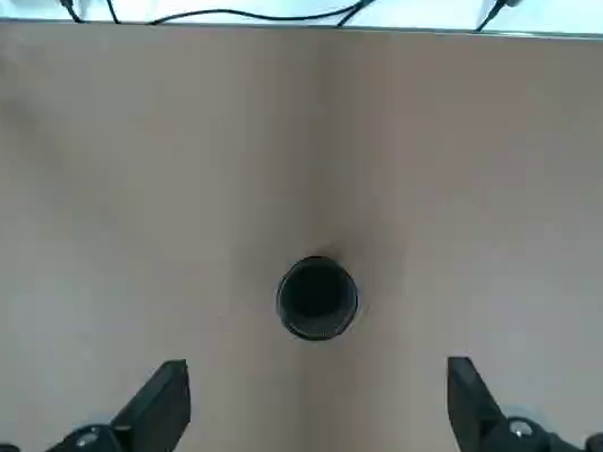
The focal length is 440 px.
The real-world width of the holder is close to 97 mm.
